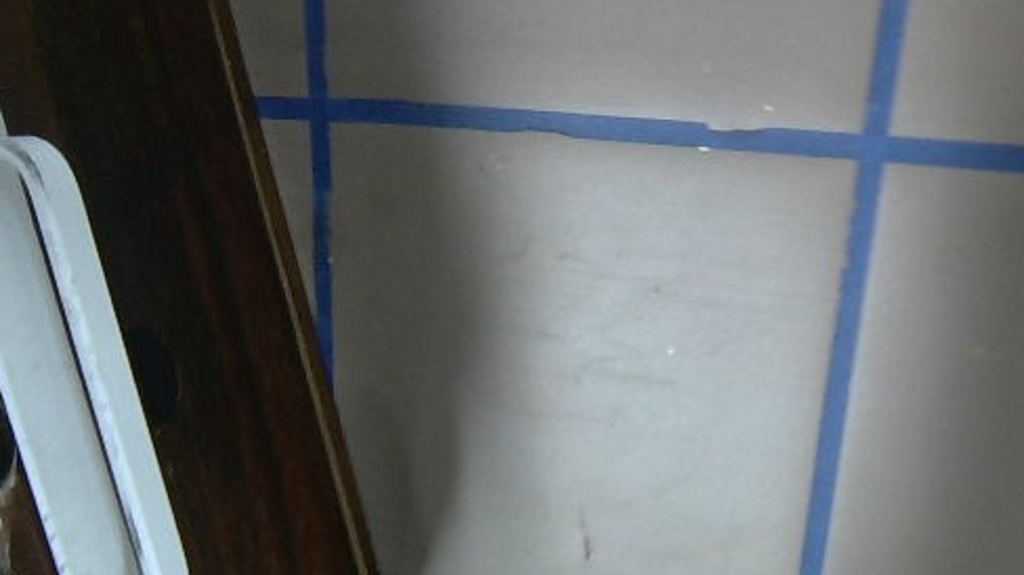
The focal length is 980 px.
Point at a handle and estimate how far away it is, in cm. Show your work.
Location: (82, 441)
Opposite edges: (1, 390), (123, 353)
Span in the image = sqrt((123 - 1)^2 + (390 - 353)^2) = 127 px
Actual span: about 3.9 cm
Distance from the camera = focal length * actual span / span in the image = 980 * 3.9 / 127 = 30.1 cm
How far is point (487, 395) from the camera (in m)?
0.453
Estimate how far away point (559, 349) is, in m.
0.434
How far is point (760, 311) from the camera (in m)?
0.401
